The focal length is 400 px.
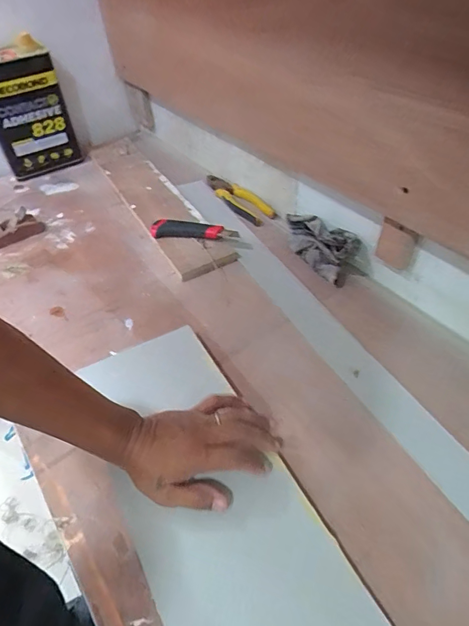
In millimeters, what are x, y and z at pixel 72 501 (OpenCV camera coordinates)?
(-185, 214, 456)

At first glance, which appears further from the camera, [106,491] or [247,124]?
[247,124]

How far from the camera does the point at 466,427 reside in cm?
51.2

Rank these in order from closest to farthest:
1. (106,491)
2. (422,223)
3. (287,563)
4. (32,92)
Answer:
(287,563) → (106,491) → (422,223) → (32,92)

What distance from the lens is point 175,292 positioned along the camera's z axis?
68.6cm

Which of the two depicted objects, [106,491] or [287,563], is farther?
[106,491]

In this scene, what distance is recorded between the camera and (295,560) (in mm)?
390

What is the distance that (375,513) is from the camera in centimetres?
43.4

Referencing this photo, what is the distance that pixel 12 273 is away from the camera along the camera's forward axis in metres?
0.731

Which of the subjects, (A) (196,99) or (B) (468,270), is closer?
(B) (468,270)

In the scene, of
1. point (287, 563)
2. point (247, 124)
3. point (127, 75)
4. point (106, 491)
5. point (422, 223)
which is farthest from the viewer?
point (127, 75)

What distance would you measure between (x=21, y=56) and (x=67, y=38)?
0.417ft

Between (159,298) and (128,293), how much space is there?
60 mm

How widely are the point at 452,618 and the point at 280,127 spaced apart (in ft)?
2.152

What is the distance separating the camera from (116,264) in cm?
74.5

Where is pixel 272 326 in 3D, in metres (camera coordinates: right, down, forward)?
(0.061, 0.022, 0.631)

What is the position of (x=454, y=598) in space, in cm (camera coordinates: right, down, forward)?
(20.7, 26.8, 37.7)

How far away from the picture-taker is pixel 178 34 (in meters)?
0.794

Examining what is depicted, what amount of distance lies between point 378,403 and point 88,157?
0.922 m

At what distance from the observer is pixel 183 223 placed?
76.4cm

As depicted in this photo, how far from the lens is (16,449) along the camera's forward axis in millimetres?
1432

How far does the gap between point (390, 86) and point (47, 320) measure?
0.586m

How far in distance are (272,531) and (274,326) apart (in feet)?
0.995
